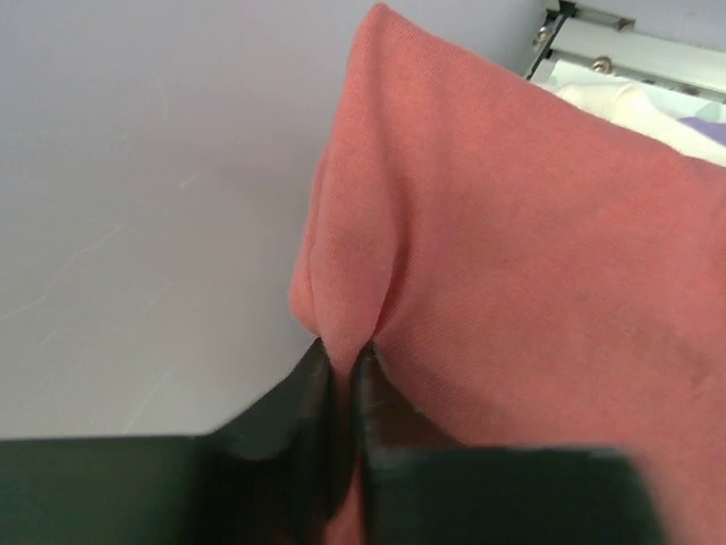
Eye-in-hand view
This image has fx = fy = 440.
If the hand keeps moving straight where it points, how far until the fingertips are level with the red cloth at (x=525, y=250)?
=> 31 mm
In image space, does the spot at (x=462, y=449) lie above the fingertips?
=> No
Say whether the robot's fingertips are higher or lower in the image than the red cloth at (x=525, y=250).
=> Lower
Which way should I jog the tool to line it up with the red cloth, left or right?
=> Right
